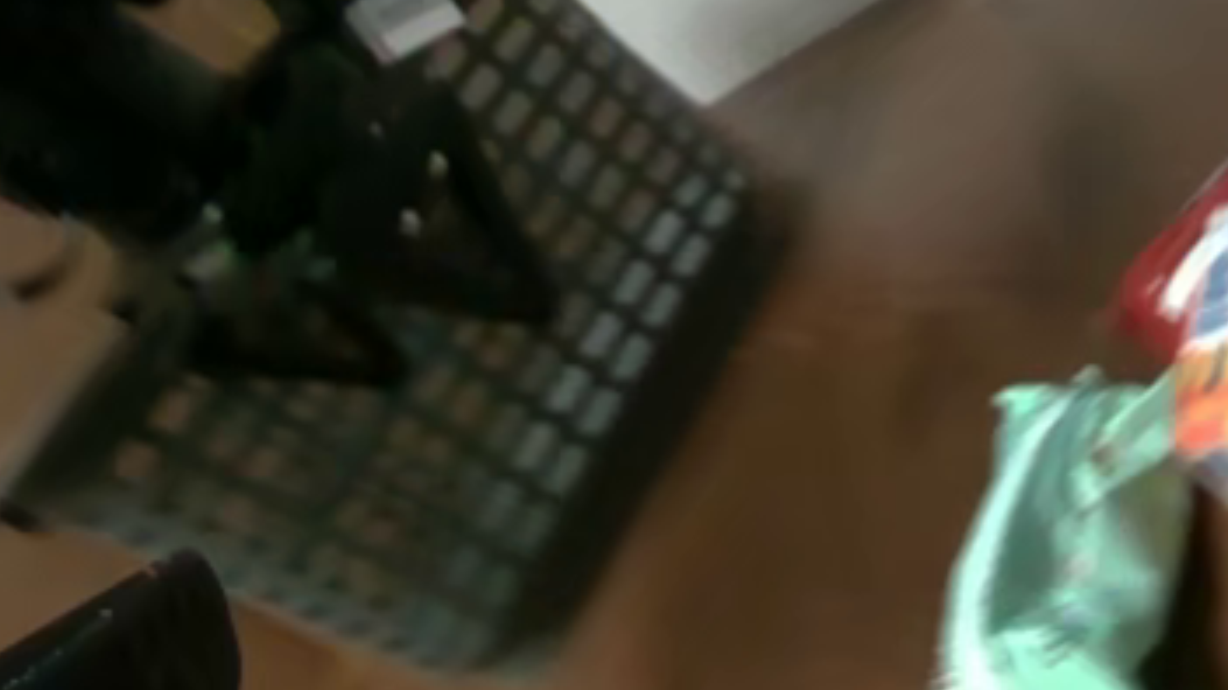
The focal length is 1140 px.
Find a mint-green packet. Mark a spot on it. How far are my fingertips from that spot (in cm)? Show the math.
Where the fingertips would meet: pixel (771, 622), depth: about 9.5 cm
Mint-green packet: pixel (1068, 565), depth: about 29.6 cm
Ahead = object depth - fingertip depth = 29.6 - 9.5 = 20.1 cm
Right of the fingertips: about 7.7 cm
Down from the fingertips: about 5.9 cm
Straight-line distance = sqrt(ahead^2 + right^2 + down^2) = sqrt(20.1^2 + 7.7^2 + 5.9^2) = 22.3 cm
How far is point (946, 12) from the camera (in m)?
0.75
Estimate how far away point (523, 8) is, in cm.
61.8
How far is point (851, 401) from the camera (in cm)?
52.5
